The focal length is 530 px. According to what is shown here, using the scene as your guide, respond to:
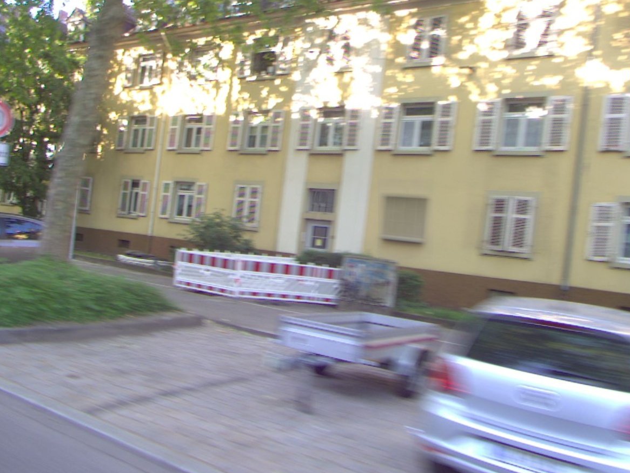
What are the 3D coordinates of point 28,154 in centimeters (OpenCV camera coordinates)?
(-1292, -355, 2404)

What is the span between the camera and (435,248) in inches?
684

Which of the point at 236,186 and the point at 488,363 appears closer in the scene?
the point at 488,363

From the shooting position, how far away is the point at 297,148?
20200mm

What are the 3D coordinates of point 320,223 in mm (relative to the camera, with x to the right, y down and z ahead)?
(214, -436, 19771)

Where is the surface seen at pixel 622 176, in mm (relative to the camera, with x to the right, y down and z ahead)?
(8425, -1564, 14896)

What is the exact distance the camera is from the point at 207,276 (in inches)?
606

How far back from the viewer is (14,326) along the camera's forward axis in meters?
6.82

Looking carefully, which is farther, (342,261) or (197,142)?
(197,142)

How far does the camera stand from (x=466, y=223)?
16933 millimetres

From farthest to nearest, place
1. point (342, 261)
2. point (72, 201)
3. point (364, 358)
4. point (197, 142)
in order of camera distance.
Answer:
point (197, 142) > point (342, 261) > point (72, 201) > point (364, 358)

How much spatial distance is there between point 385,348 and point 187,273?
494 inches

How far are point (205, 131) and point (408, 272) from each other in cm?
1148

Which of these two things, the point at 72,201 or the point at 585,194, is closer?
the point at 72,201

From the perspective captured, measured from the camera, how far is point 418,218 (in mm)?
17703

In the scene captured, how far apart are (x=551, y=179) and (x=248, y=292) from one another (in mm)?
9359

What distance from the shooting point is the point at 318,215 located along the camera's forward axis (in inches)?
769

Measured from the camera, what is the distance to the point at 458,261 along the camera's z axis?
17.0m

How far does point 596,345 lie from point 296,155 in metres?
17.3

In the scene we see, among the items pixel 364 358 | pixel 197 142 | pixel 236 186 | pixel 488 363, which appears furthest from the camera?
pixel 197 142

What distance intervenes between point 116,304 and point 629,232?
1371 centimetres

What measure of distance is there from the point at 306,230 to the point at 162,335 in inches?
462

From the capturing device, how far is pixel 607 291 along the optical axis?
580 inches
